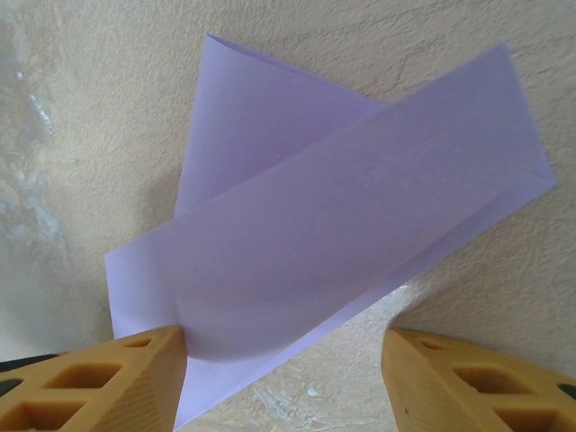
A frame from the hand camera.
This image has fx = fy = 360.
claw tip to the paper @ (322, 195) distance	4.2 centimeters
